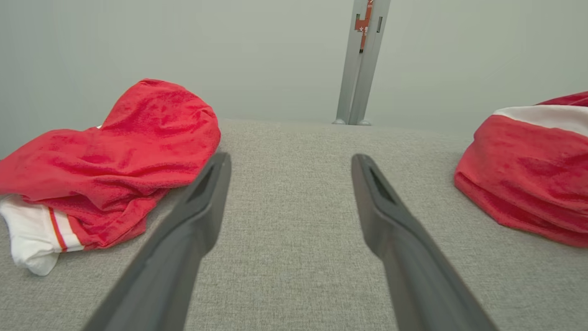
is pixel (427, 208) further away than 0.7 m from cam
no
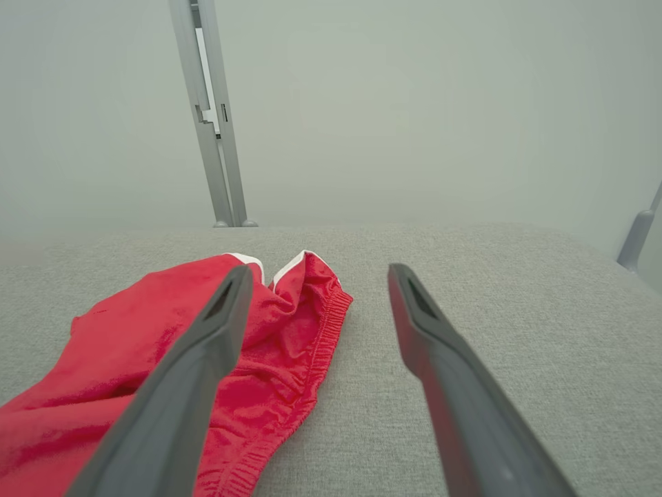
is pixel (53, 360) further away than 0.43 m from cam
no
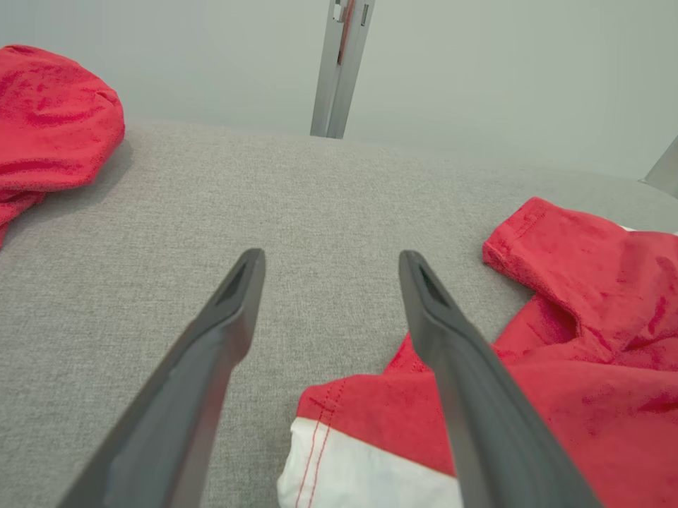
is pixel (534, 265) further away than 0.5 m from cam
no
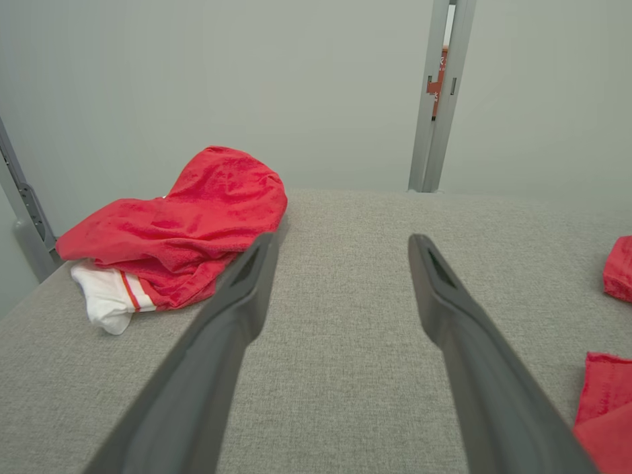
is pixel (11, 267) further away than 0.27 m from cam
yes
